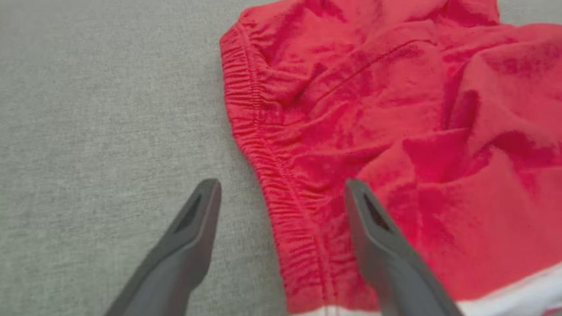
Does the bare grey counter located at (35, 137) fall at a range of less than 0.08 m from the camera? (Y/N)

N

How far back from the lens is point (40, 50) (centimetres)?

22.5 cm

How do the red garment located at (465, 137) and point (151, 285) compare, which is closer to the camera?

point (151, 285)

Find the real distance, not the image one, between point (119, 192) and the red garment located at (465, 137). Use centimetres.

16.4 cm

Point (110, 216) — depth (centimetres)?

13.9 cm

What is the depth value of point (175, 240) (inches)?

3.1 in

